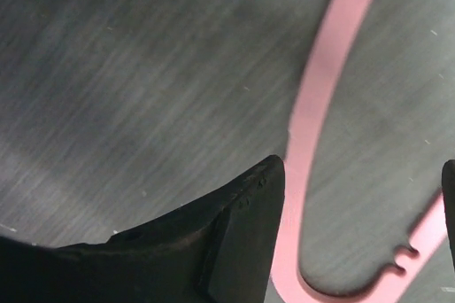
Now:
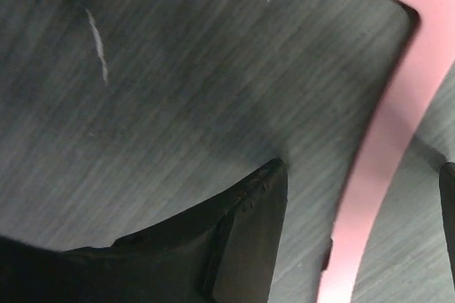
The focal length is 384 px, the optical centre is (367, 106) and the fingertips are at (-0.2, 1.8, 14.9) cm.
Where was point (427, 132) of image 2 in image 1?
[366, 41]
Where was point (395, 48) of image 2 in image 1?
out of view
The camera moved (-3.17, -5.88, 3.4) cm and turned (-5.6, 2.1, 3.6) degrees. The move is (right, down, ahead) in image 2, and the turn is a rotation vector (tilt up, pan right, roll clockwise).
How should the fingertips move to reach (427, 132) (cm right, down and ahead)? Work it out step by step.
In image 1: (366, 41)
Lens distortion: small
Corrected for the turn = (366, 41) rotated by (5.6, -2.1, -3.6) degrees = (346, 2)
Shift in y = 2 - 132 = -130 px
Pixels from centre = 2 - 106 = -104 px
Depth = (focal length * move down - pixels from centre * move ahead) / shift = (384 * (-5.88) - (-104) * 3.4) / (-130) = (-2257.92 - (-353.6)) / (-130) = -1904.32 / (-130) = 14.6 cm
Right of the camera = (x - centre x) * depth / focal length = (427 - 367) * 14.6 / 384 = 2.3 cm
Down from the camera = (y - centre y) * depth / focal length = (132 - 106) * 14.6 / 384 = 1.0 cm
Offset = (right, down, depth) - fingertips = (2.3, 1.0, 14.6) - (-0.2, 1.8, 14.9) = (2.5, -0.8, -0.3) cm
If I closed now, would that point be between the fingertips? maybe
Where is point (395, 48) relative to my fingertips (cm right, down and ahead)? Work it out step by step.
In image 1: out of view, so can't triangulate
Depth: about 13.1 cm
Right of the camera = (x - centre x) * depth / focal length = (395 - 367) * 13.1 / 384 = 1.0 cm
Down from the camera = (y - centre y) * depth / focal length = (48 - 106) * 13.1 / 384 = -2.0 cm
Offset = (right, down, depth) - fingertips = (1.0, -2.0, 13.1) - (-0.2, 1.8, 14.9) = (1.2, -3.8, -1.8) cm
If I closed now, would that point be between the fingertips? no
